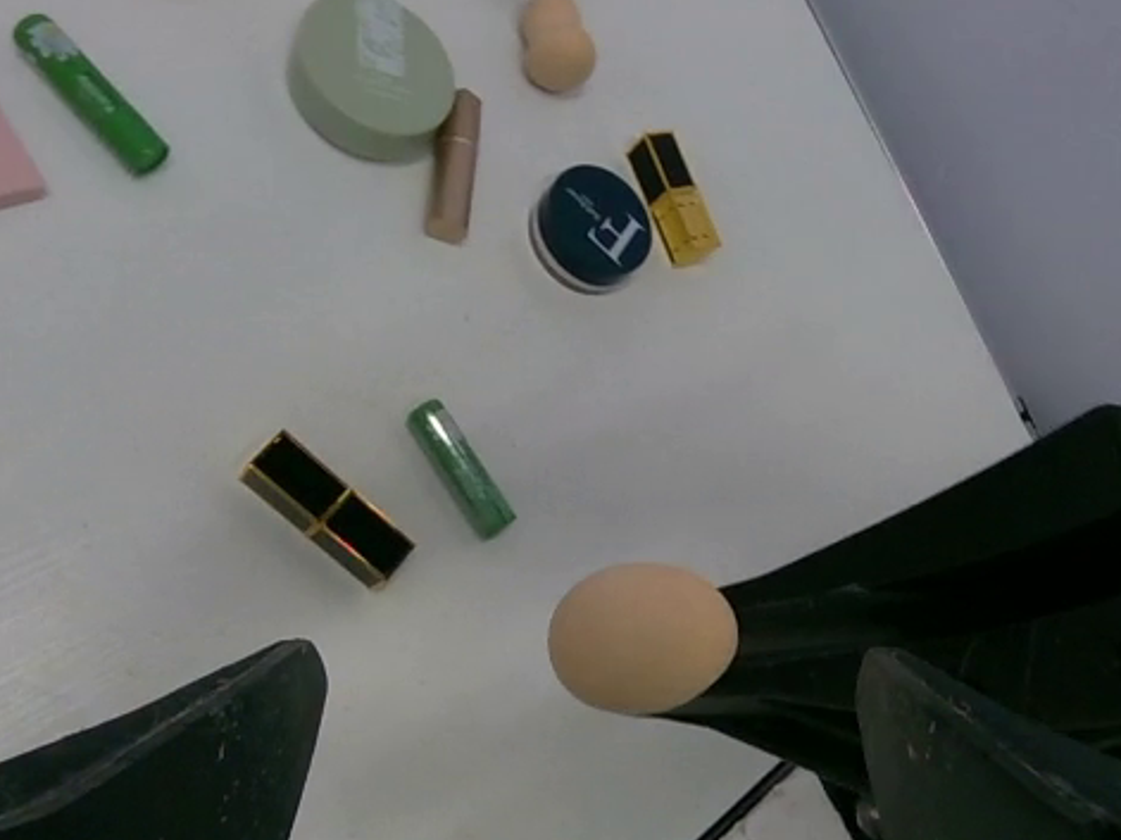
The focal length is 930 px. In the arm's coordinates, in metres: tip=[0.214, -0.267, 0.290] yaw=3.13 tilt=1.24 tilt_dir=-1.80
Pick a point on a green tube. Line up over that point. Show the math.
Green tube: at (44, 41)
Where the gripper would land: (246, 764)
Error right in the image ≈ -0.116 m
Error up in the image ≈ 0.279 m
Image right, in the arm's axes = (cos(yaw), sin(yaw)) = (cos(3.13), sin(3.13)) = (-1.000, 0.012)
Image up, in the arm's axes = (-sin(yaw), cos(yaw)) = (-0.012, -1.000)
Move = error right × image right + error up × image up = -0.116 × (-1.000, 0.012) + 0.279 × (-0.012, -1.000) = (0.113, -0.280) m
Goal = tip + move = (0.214, -0.267) + (0.113, -0.280) = (0.327, -0.547) m
Length of the move = √(0.113² + (-0.280)²) = 0.302 m
Lined up already (within 0.02 m)? 0.302 ≥ 0.02, so no
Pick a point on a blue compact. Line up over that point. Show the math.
Blue compact: at (589, 227)
Where the gripper would land: (246, 764)
Error right in the image ≈ 0.131 m
Error up in the image ≈ 0.279 m
Image right, in the arm's axes = (cos(yaw), sin(yaw)) = (cos(3.13), sin(3.13)) = (-1.000, 0.012)
Image up, in the arm's axes = (-sin(yaw), cos(yaw)) = (-0.012, -1.000)
Move = error right × image right + error up × image up = 0.131 × (-1.000, 0.012) + 0.279 × (-0.012, -1.000) = (-0.134, -0.277) m
Goal = tip + move = (0.214, -0.267) + (-0.134, -0.277) = (0.080, -0.544) m
Length of the move = √((-0.134)² + (-0.277)²) = 0.308 m
Lined up already (within 0.02 m)? 0.308 ≥ 0.02, so no
